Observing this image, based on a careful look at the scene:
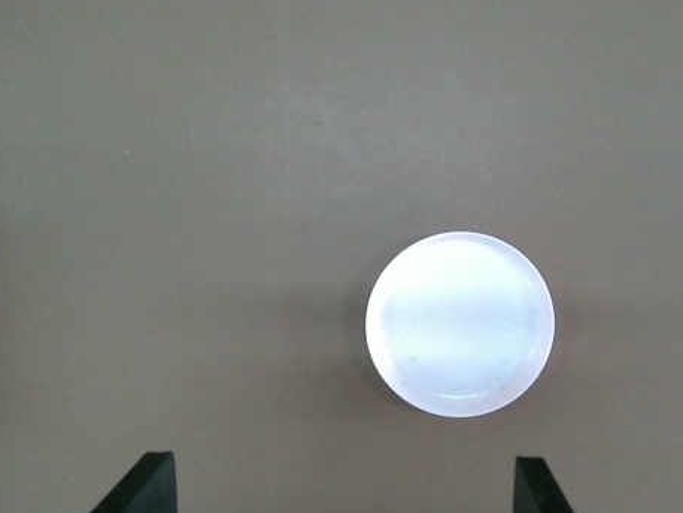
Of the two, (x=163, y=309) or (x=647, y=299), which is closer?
(x=647, y=299)

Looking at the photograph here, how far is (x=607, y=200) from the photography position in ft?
1.810

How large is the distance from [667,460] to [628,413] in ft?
0.213

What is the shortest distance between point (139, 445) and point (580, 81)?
585mm

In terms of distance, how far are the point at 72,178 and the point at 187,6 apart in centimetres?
20.7

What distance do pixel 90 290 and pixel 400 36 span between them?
0.406 meters

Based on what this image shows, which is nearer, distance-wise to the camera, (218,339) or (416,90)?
(416,90)

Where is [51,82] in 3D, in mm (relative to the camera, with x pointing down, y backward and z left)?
(-174, -599, 289)

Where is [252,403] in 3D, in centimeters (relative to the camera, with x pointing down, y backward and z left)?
(15.3, -60.7, 9.1)

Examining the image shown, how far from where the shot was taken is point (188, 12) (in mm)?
579

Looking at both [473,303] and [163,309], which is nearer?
[473,303]

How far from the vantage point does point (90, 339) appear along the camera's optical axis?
0.619 m

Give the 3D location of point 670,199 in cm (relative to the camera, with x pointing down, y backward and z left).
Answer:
(-5.7, -54.5, -32.6)

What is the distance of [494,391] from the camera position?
571 mm

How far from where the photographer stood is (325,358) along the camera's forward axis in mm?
595

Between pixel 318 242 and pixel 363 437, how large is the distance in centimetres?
20.8

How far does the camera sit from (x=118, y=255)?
608 millimetres

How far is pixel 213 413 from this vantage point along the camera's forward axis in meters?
0.612

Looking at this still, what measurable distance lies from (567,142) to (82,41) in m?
0.490

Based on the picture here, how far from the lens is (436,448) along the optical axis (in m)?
0.591

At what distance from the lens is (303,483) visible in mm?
609
